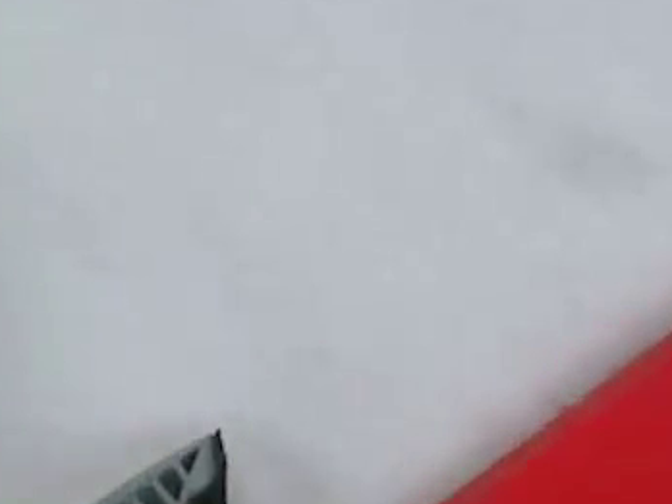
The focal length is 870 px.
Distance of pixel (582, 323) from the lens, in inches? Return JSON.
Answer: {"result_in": 4.3}
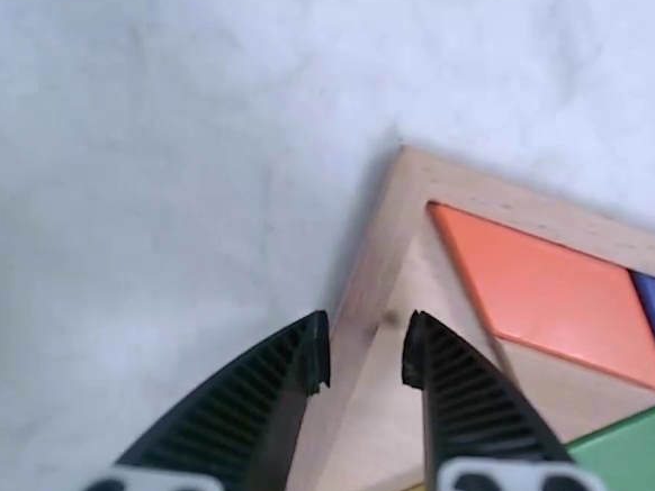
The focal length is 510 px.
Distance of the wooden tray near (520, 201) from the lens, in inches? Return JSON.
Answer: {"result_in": 4.4}
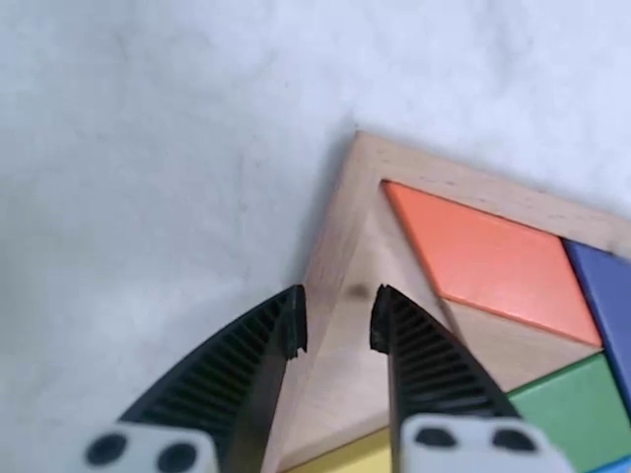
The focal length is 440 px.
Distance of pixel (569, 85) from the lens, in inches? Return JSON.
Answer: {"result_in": 4.6}
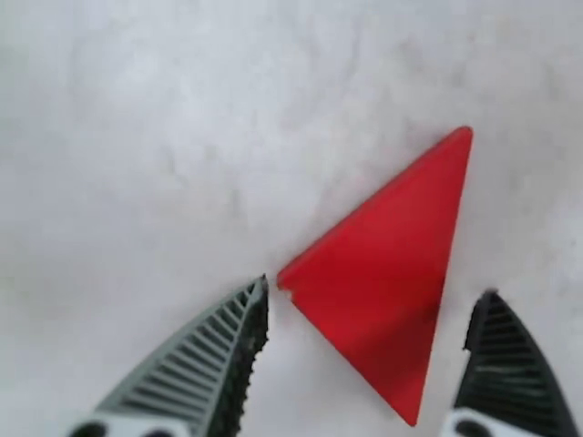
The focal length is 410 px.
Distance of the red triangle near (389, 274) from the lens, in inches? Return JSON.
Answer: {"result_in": 4.7}
